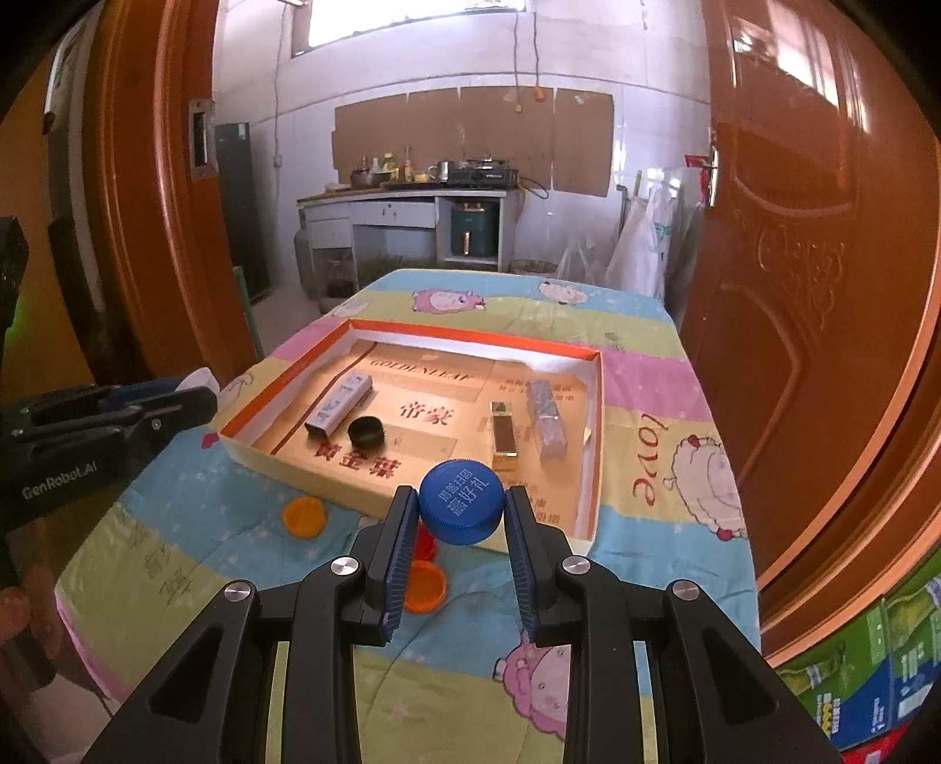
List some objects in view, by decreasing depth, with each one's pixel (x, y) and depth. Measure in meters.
black gas stove: [486, 173]; 1.425 m
white plastic bag: [574, 265]; 1.279 m
white plastic bag: [638, 263]; 1.248 m
black bottle cap: [364, 433]; 0.292 m
clear plastic package: [549, 430]; 0.275 m
gold lighter: [504, 449]; 0.262 m
orange bottle cap: [303, 518]; 0.225 m
red plastic cap: [426, 545]; 0.208 m
orange bottle cap: [426, 585]; 0.187 m

